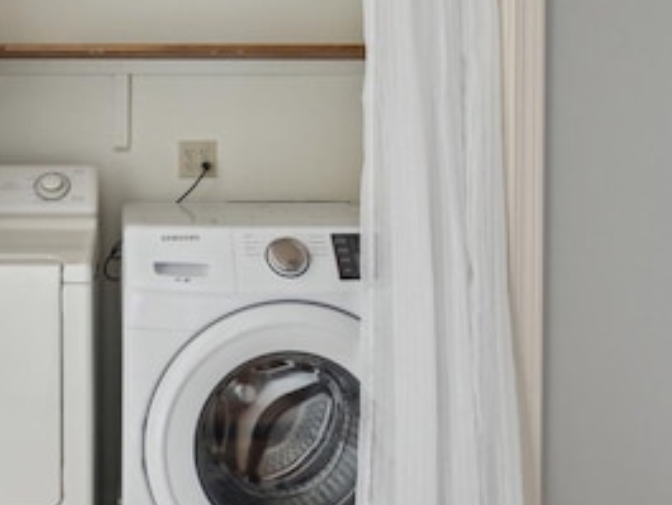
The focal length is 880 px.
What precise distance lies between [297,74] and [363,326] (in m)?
0.99

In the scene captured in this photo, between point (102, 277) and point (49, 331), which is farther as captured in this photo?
point (102, 277)

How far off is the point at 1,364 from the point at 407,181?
895mm

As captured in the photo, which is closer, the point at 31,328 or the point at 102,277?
the point at 31,328

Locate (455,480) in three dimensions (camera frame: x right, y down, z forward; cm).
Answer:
(22, 44, 189)

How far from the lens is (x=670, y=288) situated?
1.96m

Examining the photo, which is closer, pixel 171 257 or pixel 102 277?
pixel 171 257

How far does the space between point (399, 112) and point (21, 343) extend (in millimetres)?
893

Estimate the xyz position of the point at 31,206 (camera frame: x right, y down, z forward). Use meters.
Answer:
(-0.80, -0.11, 2.23)

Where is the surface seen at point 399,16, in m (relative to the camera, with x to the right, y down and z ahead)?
(0.12, -0.47, 1.78)

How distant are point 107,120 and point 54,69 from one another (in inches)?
8.4

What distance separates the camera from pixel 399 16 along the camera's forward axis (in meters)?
1.78

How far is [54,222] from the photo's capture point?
7.35 ft

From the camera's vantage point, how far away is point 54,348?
1765mm

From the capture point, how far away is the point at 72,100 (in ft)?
8.04

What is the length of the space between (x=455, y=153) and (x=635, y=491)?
2.48 feet

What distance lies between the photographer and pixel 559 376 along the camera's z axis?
1935 mm

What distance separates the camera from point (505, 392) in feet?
6.15

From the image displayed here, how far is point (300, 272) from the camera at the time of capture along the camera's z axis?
1883 millimetres

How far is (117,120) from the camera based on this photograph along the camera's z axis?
247 centimetres

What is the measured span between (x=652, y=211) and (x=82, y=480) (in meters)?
1.27
